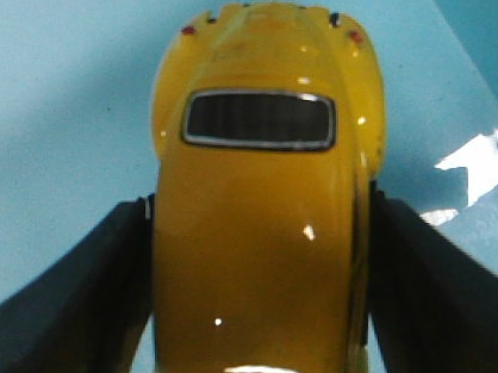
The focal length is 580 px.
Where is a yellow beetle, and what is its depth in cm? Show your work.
Position in the image: (271, 113)
Opposite edges: (157, 209), (369, 210)
Apparent size = √((369 − 157)² + (210 − 209)²) = 212 px
Real size ≈ 4.0 cm
Distance from the camera = focal length × real size / apparent size = 580 × 4.0 / 212 = 10.9 cm
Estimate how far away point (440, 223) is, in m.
0.188
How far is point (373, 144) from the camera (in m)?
0.119
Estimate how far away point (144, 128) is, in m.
0.198
